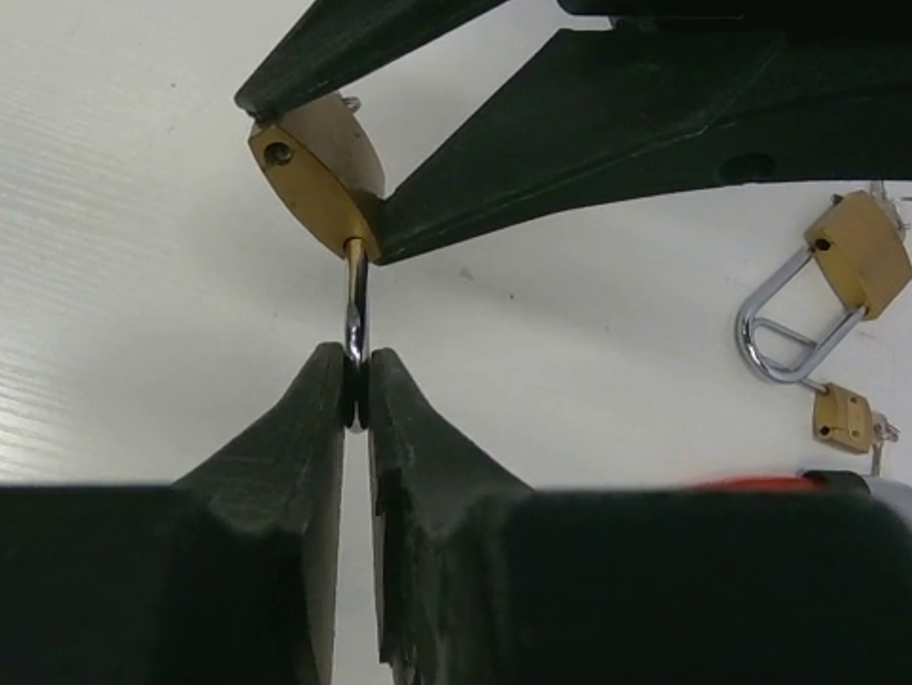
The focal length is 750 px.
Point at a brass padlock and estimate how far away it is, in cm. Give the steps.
Location: (842, 418)
Edges: (813, 408), (875, 427)
Span in pixels = √((875 − 813)² + (427 − 408)²) = 65 px
Real span ≈ 3.3 cm
Distance from the camera = focal length × real span ÷ span in pixels = 750 × 3.3 ÷ 65 = 38.1 cm
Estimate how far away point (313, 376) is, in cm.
12.5
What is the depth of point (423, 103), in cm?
32.6
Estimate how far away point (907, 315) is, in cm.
41.1
